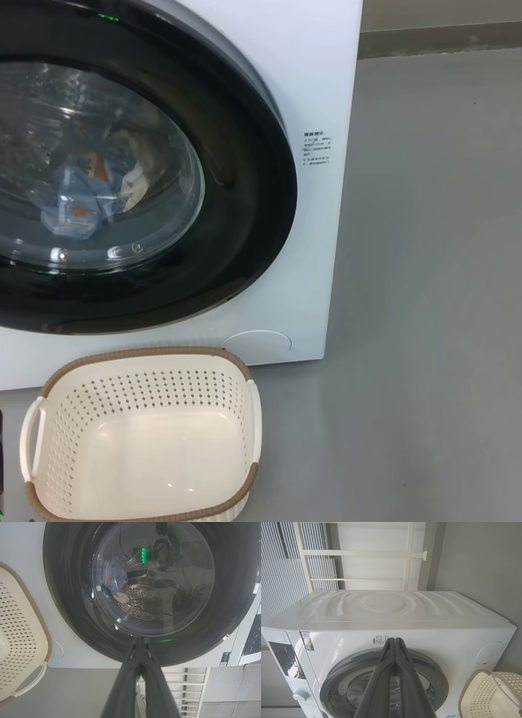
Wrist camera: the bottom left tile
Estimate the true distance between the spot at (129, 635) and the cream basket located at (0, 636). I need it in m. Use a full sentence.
distance from the spot at (129, 635) to the cream basket located at (0, 636) is roughly 0.372 m
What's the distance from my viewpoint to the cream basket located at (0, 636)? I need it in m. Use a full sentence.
The cream basket located at (0, 636) appears at a camera distance of 0.400 m.
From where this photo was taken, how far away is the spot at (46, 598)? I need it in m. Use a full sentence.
Along the camera's viewing axis, the spot at (46, 598) is 0.376 m out.
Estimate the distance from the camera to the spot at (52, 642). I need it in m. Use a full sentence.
From the viewpoint of this photo, the spot at (52, 642) is 0.460 m away.
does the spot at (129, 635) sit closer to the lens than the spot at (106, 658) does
yes
